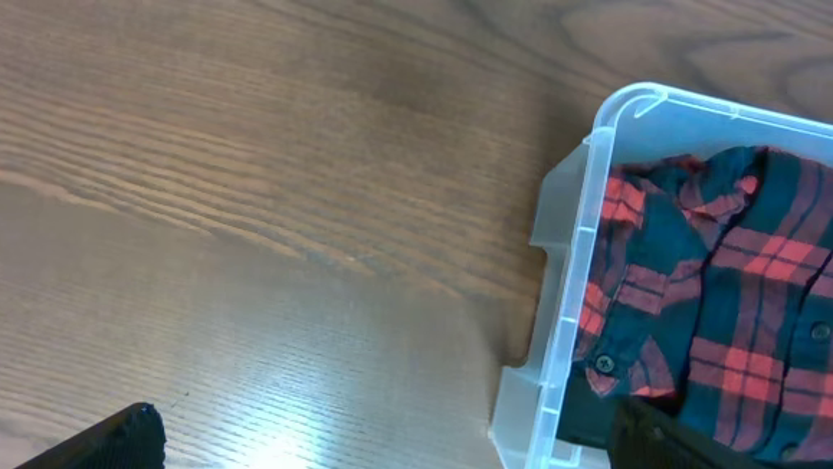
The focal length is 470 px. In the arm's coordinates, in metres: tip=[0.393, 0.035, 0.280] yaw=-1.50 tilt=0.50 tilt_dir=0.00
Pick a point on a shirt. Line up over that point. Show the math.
Shirt: at (707, 315)
Where the gripper would land: (358, 316)
Error right in the image ≈ 0.213 m
Error up in the image ≈ 0.011 m
Image right, in the arm's axes = (cos(yaw), sin(yaw)) = (cos(-1.50), sin(-1.50)) = (0.071, -0.997)
Image up, in the arm's axes = (-sin(yaw), cos(yaw)) = (0.997, 0.071)
Move = error right × image right + error up × image up = 0.213 × (0.071, -0.997) + 0.011 × (0.997, 0.071) = (0.026, -0.212) m
Target = tip + move = (0.393, 0.035) + (0.026, -0.212) = (0.419, -0.177) m
Length of the move = √(0.026² + (-0.212)²) = 0.214 m
Lined up already (within 0.02 m)? 0.214 ≥ 0.02, so no
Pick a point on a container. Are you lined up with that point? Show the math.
Container: at (658, 121)
Where the gripper would land: (358, 316)
Error right in the image ≈ 0.177 m
Error up in the image ≈ 0.128 m
Image right, in the arm's axes = (cos(yaw), sin(yaw)) = (cos(-1.50), sin(-1.50)) = (0.071, -0.997)
Image up, in the arm's axes = (-sin(yaw), cos(yaw)) = (0.997, 0.071)
Move = error right × image right + error up × image up = 0.177 × (0.071, -0.997) + 0.128 × (0.997, 0.071) = (0.140, -0.167) m
Target = tip + move = (0.393, 0.035) + (0.140, -0.167) = (0.533, -0.132) m
Length of the move = √(0.140² + (-0.167)²) = 0.218 m
Lined up (within 0.02 m)? 0.218 ≥ 0.02, so no
